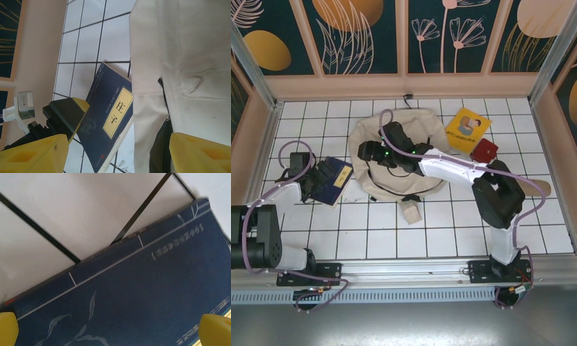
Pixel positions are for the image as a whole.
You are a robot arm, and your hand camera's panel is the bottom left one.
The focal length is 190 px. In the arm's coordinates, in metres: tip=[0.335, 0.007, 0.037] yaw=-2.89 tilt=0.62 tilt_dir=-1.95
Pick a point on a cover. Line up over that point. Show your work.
Cover: at (144, 301)
Spot straight below the gripper: (98, 313)
Offset right in the picture ~ 0.031 m
Offset up in the picture ~ 0.005 m
Picture right, in the arm's axes = (cos(yaw), sin(yaw)) = (cos(-2.89), sin(-2.89)) = (-0.969, -0.249)
Picture up, in the arm's axes = (-sin(yaw), cos(yaw)) = (0.249, -0.969)
Move = offset right * picture right + offset up * picture up = 0.031 * (-0.969, -0.249) + 0.005 * (0.249, -0.969) = (-0.029, -0.013) m
Target = tip + move = (0.335, 0.007) + (-0.029, -0.013) = (0.306, -0.006) m
Distance to move = sqrt((-0.029)**2 + (-0.013)**2) = 0.032 m
Lined up before the move (within 0.02 m)? 0.032 >= 0.02, so no
